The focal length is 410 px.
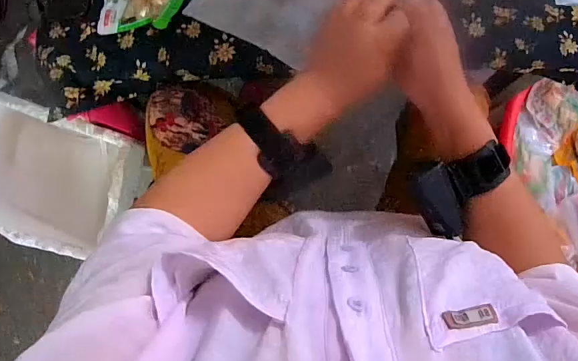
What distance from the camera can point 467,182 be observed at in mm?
323

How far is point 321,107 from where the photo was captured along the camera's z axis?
0.339 meters

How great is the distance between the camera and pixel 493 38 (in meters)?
0.426

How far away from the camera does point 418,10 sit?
31.3 centimetres

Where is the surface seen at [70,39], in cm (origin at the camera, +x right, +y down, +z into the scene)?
(-31.7, -19.2, 49.5)

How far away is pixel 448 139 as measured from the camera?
33.3 cm

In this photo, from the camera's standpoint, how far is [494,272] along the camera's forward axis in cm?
25.6

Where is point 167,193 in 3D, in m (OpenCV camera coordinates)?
(-0.098, 0.011, 0.319)

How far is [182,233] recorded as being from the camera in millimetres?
288

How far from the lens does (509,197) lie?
1.043 feet

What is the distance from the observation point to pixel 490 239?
1.065 feet
